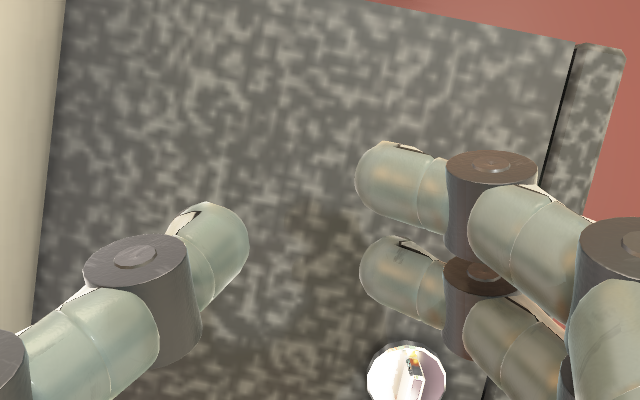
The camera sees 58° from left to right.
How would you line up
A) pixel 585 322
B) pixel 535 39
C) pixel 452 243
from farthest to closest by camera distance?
pixel 535 39, pixel 452 243, pixel 585 322

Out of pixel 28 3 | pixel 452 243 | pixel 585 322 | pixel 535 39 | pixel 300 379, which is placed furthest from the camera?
pixel 300 379

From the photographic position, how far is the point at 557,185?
0.234m

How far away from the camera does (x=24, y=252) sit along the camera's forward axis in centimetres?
23.4

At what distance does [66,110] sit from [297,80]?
0.095 metres

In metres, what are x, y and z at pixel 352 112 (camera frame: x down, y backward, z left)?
(-0.035, -0.232, -0.013)

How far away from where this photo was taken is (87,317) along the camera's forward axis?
90 mm

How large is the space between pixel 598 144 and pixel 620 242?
0.173 metres

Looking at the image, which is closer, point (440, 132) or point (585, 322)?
point (585, 322)

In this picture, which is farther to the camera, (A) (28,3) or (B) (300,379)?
(B) (300,379)

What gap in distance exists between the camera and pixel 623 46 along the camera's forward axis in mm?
608

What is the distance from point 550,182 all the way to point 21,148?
0.679 feet

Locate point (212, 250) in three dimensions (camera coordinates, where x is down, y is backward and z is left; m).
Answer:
(0.010, -0.113, 0.021)

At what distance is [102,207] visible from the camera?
242 millimetres

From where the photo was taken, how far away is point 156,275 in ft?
0.322

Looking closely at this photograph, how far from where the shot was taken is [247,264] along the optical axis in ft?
0.802

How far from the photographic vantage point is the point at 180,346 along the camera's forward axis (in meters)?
0.105

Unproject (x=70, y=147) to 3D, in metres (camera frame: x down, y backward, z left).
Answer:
(-0.022, -0.238, 0.103)

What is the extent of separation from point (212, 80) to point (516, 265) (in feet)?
0.560

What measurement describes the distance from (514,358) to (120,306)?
0.066 metres

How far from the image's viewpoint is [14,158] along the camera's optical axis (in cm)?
21.2

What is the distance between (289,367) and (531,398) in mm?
172
